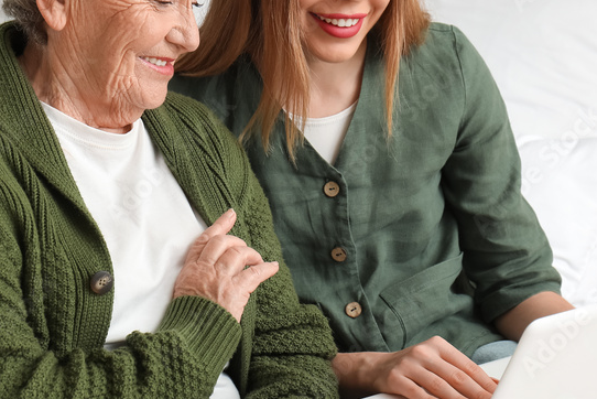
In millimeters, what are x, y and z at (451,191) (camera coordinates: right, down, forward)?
(216, -12, 1433)

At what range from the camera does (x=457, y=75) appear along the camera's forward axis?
139 centimetres

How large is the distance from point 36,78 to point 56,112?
6 centimetres

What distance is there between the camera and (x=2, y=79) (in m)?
1.05

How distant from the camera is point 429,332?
1.38 metres

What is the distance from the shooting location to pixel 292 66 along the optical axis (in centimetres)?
131

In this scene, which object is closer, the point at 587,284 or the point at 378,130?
the point at 378,130

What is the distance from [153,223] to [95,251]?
0.35 feet

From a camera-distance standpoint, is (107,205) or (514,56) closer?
(107,205)

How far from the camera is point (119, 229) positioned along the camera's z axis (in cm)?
109

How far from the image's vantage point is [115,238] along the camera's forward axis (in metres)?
1.08

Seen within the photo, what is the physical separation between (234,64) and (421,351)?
477 millimetres

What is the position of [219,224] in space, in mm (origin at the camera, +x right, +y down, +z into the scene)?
(-88, 27, 1120)

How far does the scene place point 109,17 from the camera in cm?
107

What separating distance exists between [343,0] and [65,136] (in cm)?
40

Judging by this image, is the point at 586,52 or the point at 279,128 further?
the point at 586,52

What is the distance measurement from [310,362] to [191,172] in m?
0.27

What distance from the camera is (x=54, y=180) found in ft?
3.32

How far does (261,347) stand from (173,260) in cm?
16

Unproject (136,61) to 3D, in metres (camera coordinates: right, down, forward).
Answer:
(-0.18, -0.15, 1.09)

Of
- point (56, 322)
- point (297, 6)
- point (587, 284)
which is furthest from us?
point (587, 284)

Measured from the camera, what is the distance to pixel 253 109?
1.36m

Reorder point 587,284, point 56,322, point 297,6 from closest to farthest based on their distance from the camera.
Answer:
point 56,322 < point 297,6 < point 587,284
